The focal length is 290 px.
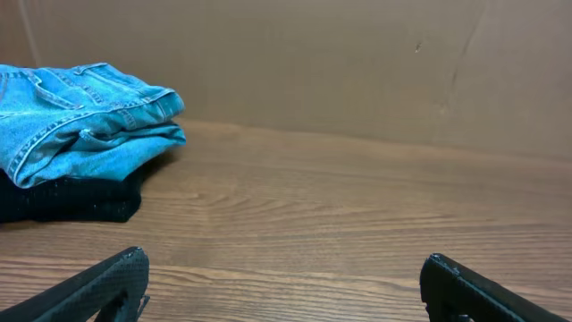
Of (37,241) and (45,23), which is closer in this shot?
(37,241)

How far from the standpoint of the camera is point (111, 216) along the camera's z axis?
1.057 feet

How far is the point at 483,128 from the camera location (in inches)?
25.27

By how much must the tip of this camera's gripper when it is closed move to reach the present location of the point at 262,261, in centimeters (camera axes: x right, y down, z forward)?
(-2.5, 7.2, 21.2)

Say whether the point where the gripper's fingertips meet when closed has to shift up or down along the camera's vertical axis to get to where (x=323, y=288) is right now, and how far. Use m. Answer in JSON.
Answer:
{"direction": "down", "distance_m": 0.093}

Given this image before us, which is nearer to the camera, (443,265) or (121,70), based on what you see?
(443,265)

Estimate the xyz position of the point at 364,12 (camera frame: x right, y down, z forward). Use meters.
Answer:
(0.138, -0.267, 0.518)

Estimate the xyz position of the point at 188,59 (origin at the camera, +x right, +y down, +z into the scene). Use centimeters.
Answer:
(-18.4, -19.1, 53.7)

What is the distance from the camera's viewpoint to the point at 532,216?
455 mm

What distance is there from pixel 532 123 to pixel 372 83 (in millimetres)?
392

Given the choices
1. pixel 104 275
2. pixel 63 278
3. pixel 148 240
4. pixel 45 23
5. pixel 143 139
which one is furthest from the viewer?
pixel 45 23

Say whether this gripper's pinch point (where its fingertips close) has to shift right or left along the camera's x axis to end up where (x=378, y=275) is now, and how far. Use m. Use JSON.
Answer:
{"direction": "right", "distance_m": 0.100}

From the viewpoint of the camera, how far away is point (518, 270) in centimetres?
35.0

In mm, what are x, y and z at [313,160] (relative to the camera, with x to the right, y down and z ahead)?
(46, -3, 511)

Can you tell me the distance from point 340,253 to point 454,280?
10.48 inches

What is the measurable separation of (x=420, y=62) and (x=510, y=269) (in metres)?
0.39

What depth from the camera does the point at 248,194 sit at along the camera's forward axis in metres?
0.40

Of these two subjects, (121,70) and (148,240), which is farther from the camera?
(121,70)

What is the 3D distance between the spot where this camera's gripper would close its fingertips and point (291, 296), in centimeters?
20.5

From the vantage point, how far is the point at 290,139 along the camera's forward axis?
0.57 m

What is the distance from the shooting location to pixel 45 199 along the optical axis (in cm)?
30.0

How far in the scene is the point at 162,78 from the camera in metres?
0.55

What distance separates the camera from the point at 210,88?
0.57 m

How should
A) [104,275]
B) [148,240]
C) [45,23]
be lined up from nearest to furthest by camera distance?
[104,275] < [148,240] < [45,23]

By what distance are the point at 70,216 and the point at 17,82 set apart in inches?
7.23

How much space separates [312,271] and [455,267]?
0.24 meters

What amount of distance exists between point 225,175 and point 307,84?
0.847 feet
